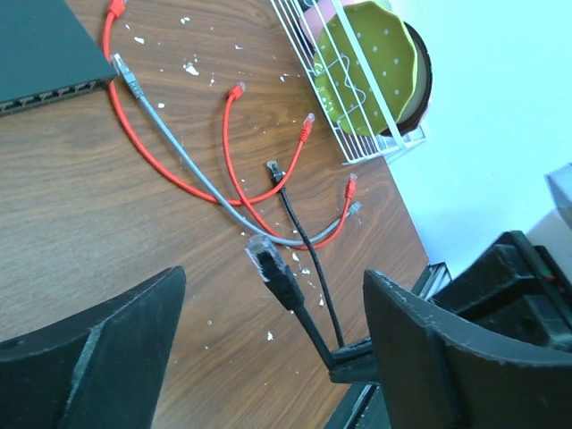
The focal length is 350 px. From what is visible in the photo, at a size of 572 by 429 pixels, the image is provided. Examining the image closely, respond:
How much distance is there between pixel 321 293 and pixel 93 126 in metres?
0.319

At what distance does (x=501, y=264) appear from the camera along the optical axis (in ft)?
0.574

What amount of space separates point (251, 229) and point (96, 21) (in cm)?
25.8

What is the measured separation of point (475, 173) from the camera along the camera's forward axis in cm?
74.2

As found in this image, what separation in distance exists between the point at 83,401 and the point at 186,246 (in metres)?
0.262

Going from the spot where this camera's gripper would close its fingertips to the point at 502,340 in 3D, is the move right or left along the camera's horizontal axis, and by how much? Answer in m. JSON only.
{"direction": "right", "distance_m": 0.055}

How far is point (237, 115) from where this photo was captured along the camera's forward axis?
0.447 m

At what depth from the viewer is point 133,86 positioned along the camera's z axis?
32.8 cm

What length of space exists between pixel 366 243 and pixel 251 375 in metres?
0.326

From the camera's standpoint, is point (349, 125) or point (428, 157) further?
point (428, 157)

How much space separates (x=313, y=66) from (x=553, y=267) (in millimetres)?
522

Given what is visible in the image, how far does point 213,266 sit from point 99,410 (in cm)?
26.7

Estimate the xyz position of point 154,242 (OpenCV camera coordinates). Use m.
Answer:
(-0.122, 0.022, 0.307)

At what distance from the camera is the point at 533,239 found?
18.8 cm

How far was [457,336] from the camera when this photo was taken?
0.254 ft

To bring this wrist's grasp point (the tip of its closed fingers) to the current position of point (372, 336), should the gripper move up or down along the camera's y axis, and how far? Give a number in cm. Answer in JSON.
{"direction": "down", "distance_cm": 2.0}

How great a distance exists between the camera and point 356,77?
0.544 metres

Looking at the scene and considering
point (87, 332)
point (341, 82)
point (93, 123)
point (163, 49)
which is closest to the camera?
point (87, 332)

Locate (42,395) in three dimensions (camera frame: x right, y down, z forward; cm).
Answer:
(-4.5, 3.2, 6.2)

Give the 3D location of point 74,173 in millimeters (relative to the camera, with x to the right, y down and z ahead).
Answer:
(-173, -35, 275)

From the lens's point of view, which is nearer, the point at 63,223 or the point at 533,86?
the point at 63,223

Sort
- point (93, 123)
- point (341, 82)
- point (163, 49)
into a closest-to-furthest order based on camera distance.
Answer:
1. point (93, 123)
2. point (163, 49)
3. point (341, 82)

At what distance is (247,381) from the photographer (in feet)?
1.093

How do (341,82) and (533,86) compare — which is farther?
(533,86)

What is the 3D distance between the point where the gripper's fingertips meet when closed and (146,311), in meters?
0.056

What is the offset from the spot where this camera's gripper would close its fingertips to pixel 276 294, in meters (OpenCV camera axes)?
(0.000, 0.015, 0.030)

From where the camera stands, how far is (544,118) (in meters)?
0.649
